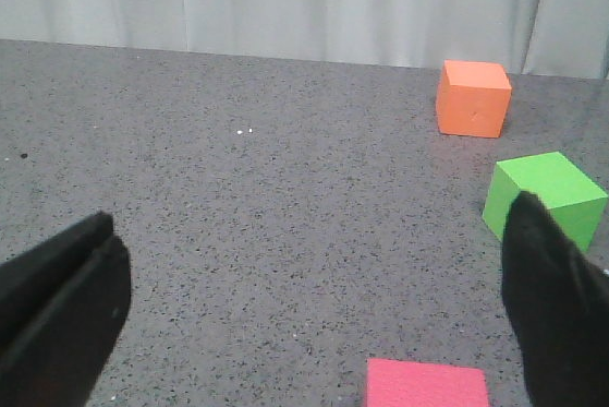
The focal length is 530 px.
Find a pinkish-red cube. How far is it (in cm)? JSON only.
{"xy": [429, 393], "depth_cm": 26.8}
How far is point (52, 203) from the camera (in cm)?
45.8
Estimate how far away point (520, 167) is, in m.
0.427
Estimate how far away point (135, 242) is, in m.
0.426
